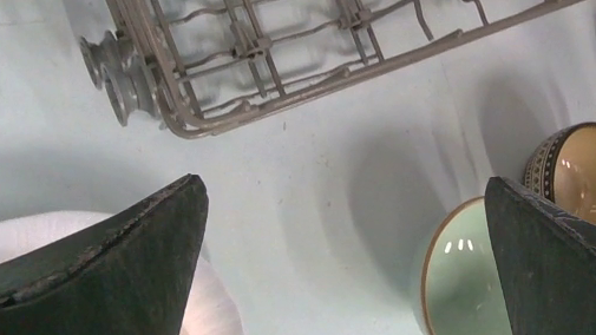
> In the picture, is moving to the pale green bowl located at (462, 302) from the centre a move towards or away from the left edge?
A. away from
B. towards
A
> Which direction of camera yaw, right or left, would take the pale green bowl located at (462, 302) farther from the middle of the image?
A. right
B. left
B
